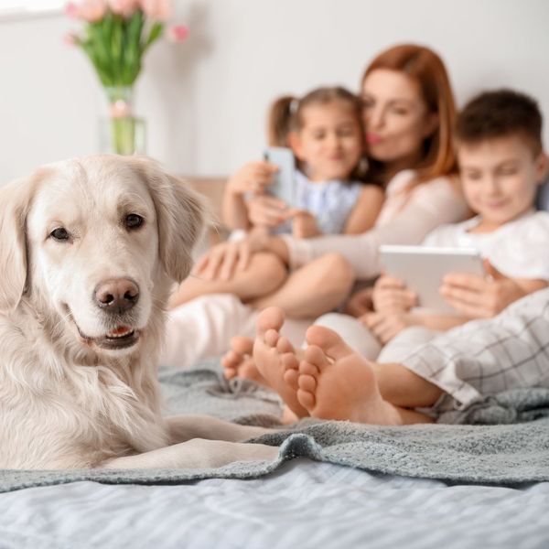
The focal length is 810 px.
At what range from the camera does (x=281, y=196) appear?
2.54m

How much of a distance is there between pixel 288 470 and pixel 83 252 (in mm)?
442

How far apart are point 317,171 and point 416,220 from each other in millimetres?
430

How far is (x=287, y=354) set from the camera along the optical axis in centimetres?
142

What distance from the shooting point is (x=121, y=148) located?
3273mm

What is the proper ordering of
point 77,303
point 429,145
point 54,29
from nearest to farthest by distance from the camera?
point 77,303 < point 429,145 < point 54,29

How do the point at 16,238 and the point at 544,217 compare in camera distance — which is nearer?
the point at 16,238

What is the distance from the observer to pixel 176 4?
132 inches

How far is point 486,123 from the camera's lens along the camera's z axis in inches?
86.7

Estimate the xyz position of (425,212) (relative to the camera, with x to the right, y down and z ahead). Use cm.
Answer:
(45, -18, 240)

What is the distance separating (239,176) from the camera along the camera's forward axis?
2.54 metres

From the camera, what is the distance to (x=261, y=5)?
3.12 meters

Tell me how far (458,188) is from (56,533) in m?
1.84

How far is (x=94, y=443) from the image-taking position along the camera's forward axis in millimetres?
1231

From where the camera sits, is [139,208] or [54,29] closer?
[139,208]

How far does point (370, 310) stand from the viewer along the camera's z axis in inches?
94.3

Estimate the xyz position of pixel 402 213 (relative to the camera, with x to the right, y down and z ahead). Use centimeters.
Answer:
(38, -18, 243)

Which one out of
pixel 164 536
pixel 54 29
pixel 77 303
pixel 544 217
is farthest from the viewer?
pixel 54 29

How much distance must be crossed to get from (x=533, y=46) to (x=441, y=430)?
164cm

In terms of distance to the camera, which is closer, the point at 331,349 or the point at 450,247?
the point at 331,349

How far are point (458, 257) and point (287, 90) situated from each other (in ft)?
4.53

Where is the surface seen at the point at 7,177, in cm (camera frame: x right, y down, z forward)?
(-130, -47, 395)

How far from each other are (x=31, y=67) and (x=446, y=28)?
202cm
